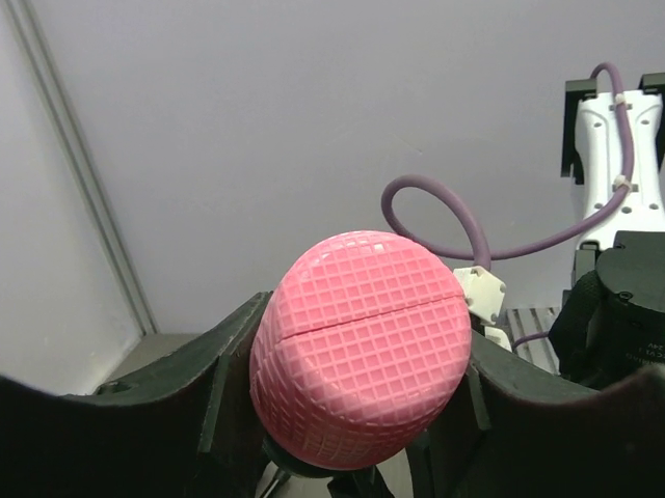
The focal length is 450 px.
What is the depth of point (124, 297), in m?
0.890
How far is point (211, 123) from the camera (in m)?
0.732
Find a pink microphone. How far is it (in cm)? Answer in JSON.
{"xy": [362, 350], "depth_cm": 8.6}
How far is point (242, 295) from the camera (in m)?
0.871
